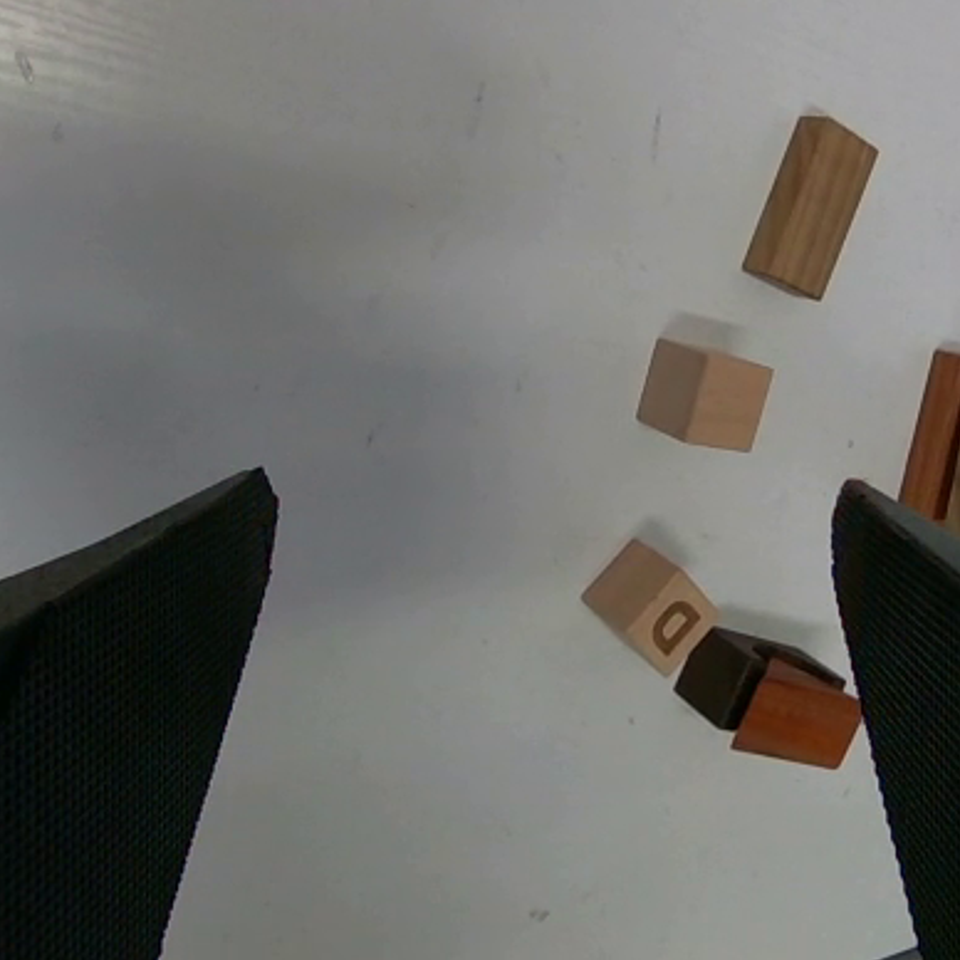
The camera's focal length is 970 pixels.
### How far ahead of your fingertips is the plain tan cube at (x=706, y=394), counting only the way the gripper faces, in inches? Return JSON.
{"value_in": 4.6}

### How far do I shift left or right to line up with the plain tan cube at (x=706, y=394), in inches? Return JSON. Positive means left.
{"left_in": -1.7}

